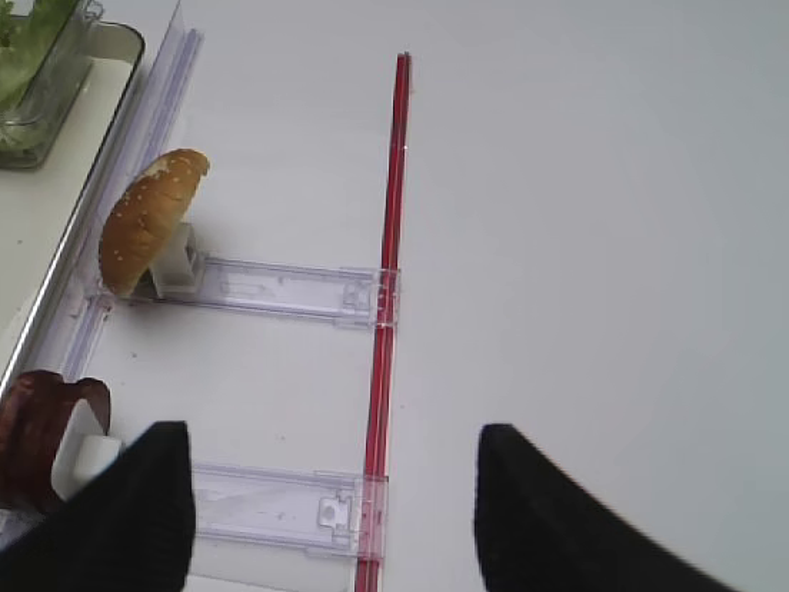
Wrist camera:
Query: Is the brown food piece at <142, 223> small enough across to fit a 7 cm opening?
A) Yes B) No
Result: A
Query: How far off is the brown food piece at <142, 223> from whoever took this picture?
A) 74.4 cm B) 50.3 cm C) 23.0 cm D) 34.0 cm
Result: D
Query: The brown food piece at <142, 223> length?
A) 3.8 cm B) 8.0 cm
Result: B
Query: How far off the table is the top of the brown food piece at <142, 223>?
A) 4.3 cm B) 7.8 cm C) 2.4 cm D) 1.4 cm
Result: B
